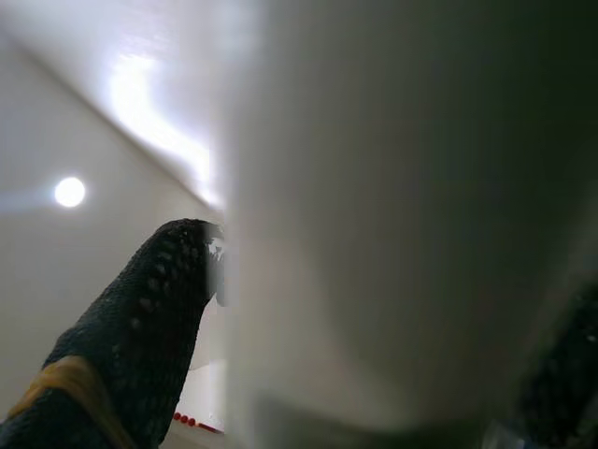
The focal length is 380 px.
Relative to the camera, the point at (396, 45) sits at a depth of 8.0 centimetres.
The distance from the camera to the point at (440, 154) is 7.7 centimetres.
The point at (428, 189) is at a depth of 7.7 centimetres.
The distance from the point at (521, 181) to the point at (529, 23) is 3.2 centimetres.
